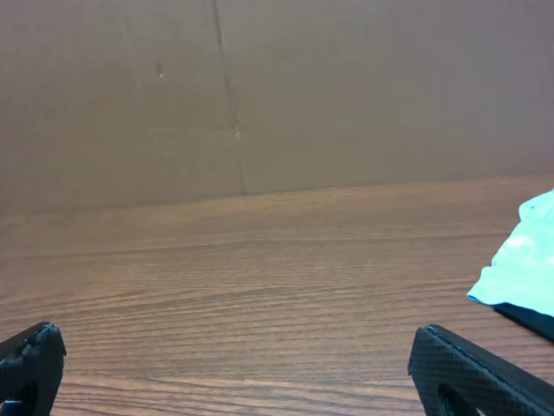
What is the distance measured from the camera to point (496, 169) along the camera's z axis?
0.607 m

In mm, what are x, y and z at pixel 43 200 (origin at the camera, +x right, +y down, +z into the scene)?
(-449, -14, 673)

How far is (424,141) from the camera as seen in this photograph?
0.593 metres

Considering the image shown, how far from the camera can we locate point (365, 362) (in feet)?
1.032

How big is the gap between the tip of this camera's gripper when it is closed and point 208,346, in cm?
27.2

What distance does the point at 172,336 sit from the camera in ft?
1.174

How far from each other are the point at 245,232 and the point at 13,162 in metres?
0.468

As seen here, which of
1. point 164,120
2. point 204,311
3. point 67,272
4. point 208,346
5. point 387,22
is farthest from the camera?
point 164,120

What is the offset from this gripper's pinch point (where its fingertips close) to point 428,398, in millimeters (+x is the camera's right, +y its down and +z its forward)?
(46, 10, -2)

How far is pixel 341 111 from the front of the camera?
1.892 feet

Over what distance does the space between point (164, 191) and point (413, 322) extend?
1.515 ft

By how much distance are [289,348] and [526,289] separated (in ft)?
0.716

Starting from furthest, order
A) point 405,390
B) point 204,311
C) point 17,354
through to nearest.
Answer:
point 204,311, point 405,390, point 17,354

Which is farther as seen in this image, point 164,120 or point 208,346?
point 164,120

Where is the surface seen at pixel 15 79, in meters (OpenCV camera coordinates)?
(-0.430, -0.213, 0.569)

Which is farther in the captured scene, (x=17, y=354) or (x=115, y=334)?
(x=115, y=334)

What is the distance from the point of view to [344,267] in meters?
0.433

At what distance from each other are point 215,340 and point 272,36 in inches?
16.34

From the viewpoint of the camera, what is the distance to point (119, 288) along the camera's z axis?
43.8 centimetres

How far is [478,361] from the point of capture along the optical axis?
7.6 centimetres

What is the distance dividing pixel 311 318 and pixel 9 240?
542 mm

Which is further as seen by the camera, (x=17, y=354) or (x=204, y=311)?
(x=204, y=311)

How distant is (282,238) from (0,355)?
44.3cm

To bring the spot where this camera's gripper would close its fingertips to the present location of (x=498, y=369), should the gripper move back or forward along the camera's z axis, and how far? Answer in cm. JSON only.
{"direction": "back", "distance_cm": 2.2}

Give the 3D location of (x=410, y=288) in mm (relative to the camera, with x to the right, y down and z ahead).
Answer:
(132, 80, 390)

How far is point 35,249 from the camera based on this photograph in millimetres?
557

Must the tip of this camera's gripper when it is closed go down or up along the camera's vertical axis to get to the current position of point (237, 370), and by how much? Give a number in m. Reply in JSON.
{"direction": "down", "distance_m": 0.104}
